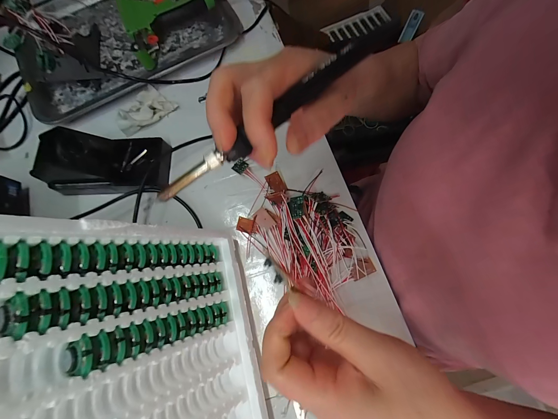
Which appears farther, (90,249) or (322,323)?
(90,249)

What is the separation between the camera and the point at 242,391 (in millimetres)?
259

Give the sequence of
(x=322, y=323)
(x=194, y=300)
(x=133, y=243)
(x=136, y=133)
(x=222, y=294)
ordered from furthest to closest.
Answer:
1. (x=136, y=133)
2. (x=222, y=294)
3. (x=194, y=300)
4. (x=133, y=243)
5. (x=322, y=323)

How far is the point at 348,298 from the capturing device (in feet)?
0.976

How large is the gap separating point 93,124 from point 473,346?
52.1 cm

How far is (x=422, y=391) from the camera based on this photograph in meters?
0.142

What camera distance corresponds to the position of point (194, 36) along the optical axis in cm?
42.3

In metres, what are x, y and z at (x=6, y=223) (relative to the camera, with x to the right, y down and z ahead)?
(-0.159, 0.008, 0.148)

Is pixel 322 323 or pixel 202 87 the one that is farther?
pixel 202 87

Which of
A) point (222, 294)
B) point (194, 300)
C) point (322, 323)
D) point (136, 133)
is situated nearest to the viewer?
point (322, 323)

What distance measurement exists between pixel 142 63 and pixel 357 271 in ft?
1.467

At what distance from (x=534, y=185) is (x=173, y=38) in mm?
507

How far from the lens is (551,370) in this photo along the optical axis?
156mm

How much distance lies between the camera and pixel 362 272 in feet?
0.974

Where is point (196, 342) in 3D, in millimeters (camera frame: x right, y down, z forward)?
(-77, 124, 237)

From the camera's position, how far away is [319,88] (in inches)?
6.69

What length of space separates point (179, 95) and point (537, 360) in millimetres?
482

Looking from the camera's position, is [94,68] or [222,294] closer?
[222,294]

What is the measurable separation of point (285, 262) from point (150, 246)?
5.92 inches

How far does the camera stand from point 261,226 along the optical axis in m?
0.321

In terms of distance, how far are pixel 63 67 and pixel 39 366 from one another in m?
0.423

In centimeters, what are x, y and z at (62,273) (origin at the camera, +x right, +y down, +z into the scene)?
(-14.7, 4.4, 17.3)

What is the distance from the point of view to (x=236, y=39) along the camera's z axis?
0.402 meters
